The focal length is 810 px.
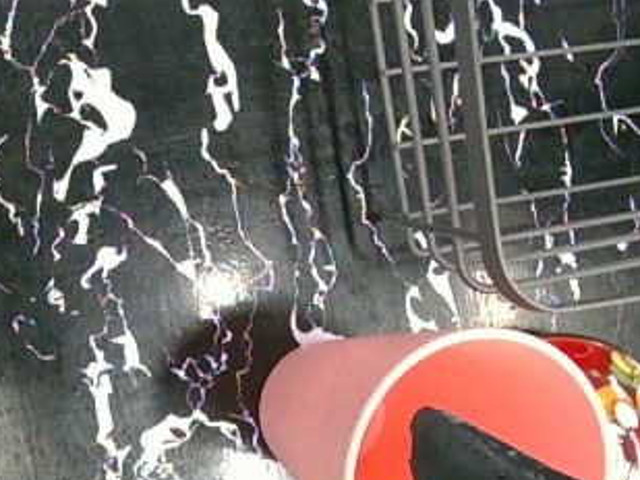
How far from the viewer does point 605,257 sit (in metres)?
0.413

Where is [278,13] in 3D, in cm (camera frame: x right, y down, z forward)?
(-1.9, -9.7, 35.8)

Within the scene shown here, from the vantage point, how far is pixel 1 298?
1.020ft

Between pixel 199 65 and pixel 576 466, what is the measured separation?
8.35 inches

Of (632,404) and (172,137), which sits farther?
(632,404)

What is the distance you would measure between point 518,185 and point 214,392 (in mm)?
172

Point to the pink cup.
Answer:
(396, 435)

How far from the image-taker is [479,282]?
357 millimetres

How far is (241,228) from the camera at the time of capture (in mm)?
348

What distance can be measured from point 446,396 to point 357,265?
0.257 ft

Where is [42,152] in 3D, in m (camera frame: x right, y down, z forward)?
(-0.112, -0.036, 0.320)

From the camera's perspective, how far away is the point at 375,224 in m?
0.371

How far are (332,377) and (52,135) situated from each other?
152 mm

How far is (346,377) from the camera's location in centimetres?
26.0

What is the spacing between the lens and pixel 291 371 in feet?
1.058

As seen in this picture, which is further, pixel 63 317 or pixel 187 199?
pixel 187 199

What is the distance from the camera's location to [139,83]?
33.5 cm

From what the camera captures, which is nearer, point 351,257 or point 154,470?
point 154,470
